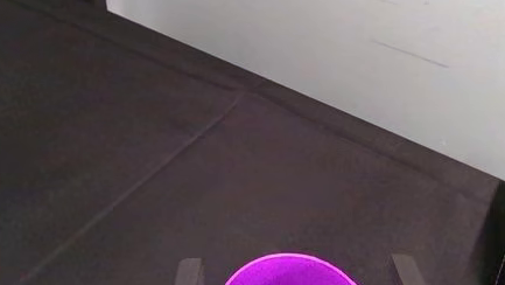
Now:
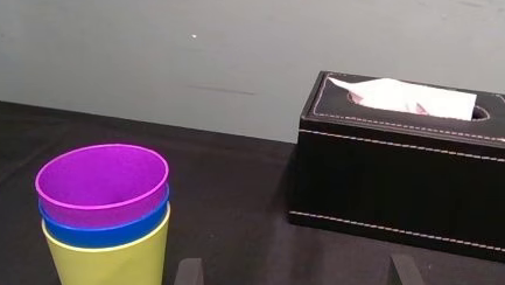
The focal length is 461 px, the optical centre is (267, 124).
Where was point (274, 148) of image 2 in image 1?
[471, 181]
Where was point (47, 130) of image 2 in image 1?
[221, 95]
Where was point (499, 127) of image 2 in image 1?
out of view
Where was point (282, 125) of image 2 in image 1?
[471, 109]
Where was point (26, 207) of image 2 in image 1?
[191, 207]
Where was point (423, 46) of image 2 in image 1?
out of view
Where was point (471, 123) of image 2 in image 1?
out of view
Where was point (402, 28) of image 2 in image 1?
out of view
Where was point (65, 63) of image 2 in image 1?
out of view
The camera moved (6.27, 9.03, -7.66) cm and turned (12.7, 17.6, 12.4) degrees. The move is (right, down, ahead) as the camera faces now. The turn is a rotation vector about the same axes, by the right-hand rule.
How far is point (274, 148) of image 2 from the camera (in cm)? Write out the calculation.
Match in image 1: (471, 181)
Lens distortion: small
Corrected for the turn = (471, 181) rotated by (-12.7, -17.6, -12.4) degrees = (341, 250)
Disparity in y = 250 - 148 = 102 px
Pixels from centre = 250 - 124 = 126 px
Depth = (focal length * move down - pixels from centre * move ahead) / disparity = (461 * 9.03 - 126 * (-7.66)) / 102 = (4162.83 - (-965.16)) / 102 = 5127.99 / 102 = 50.3 cm
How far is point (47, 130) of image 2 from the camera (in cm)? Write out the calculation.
Match in image 1: (221, 95)
Lens distortion: small
Corrected for the turn = (221, 95) rotated by (-12.7, -17.6, -12.4) degrees = (73, 228)
Disparity in y = 228 - 130 = 98 px
Pixels from centre = 228 - 124 = 104 px
Depth = (focal length * move down - pixels from centre * move ahead) / disparity = (461 * 9.03 - 104 * (-7.66)) / 98 = (4162.83 - (-796.64)) / 98 = 4959.47 / 98 = 50.6 cm
